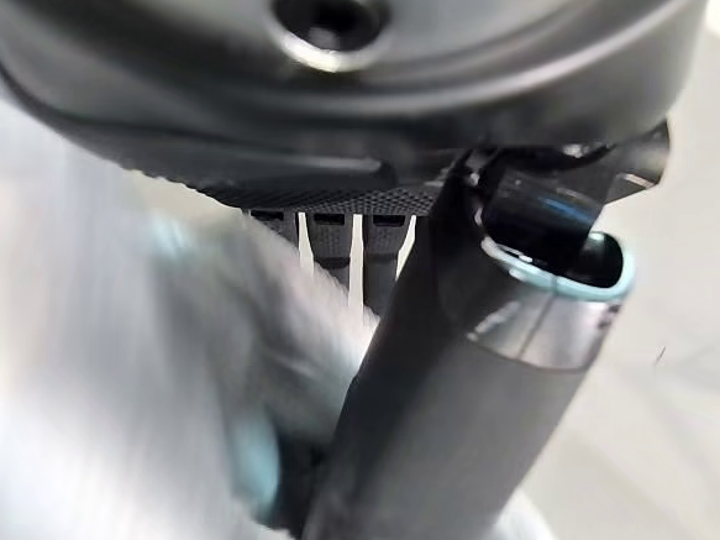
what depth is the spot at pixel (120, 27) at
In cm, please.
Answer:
The spot at pixel (120, 27) sits about 4.5 cm away.
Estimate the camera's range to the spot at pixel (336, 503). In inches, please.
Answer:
It's 3.4 in away.
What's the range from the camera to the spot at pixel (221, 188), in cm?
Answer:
That's 7.6 cm.
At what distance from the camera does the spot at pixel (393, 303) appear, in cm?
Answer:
The camera is 7.6 cm from the spot at pixel (393, 303).
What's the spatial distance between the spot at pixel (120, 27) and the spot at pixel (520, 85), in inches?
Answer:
I'd say 1.9 in.
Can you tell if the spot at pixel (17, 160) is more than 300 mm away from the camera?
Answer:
No
